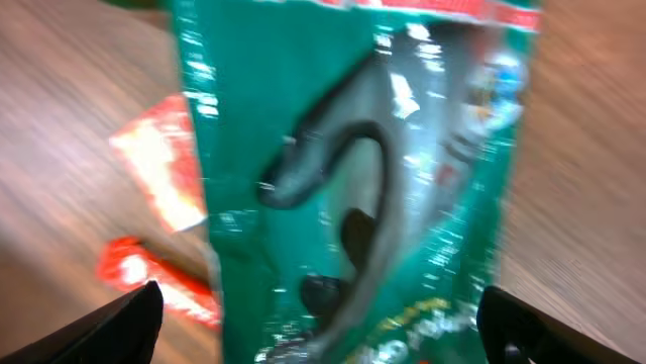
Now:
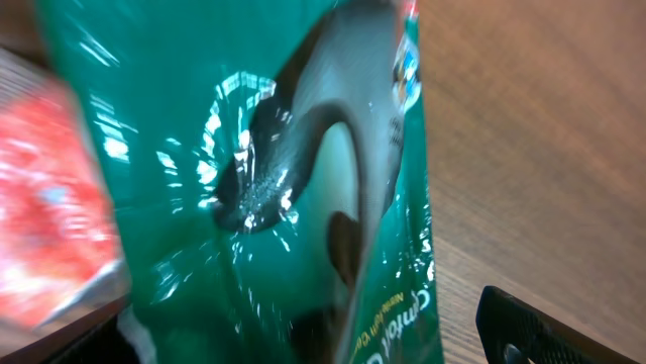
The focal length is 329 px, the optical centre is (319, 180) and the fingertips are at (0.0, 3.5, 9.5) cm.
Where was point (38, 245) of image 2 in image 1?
[183, 181]
